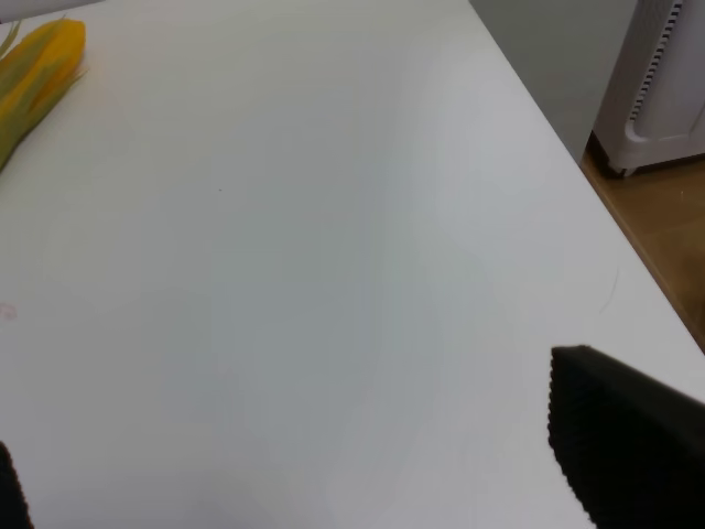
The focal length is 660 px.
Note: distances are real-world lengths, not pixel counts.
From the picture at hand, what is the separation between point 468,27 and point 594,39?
1.305 feet

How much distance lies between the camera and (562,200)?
391mm

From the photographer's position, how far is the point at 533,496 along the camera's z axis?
292 millimetres

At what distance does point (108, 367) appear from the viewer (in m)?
0.338

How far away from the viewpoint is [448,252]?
14.63 inches

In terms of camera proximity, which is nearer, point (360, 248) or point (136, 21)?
point (360, 248)

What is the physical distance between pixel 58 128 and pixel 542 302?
0.329 meters

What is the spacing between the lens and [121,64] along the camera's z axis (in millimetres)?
484

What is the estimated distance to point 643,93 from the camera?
105.0cm

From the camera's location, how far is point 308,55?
48.2 cm

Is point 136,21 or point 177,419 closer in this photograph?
point 177,419

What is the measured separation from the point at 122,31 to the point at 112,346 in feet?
0.913

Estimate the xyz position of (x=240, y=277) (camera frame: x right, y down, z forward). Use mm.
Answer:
(-61, 5, 368)

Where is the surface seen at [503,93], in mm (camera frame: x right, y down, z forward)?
(104, -118, 449)

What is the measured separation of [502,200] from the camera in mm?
393

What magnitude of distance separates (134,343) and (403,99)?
236 mm

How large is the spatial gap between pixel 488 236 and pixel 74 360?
0.231m

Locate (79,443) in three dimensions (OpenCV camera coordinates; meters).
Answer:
(-0.127, 0.082, 0.314)

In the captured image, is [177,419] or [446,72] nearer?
[177,419]

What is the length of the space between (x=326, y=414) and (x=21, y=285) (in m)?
0.188

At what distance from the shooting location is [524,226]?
381 millimetres
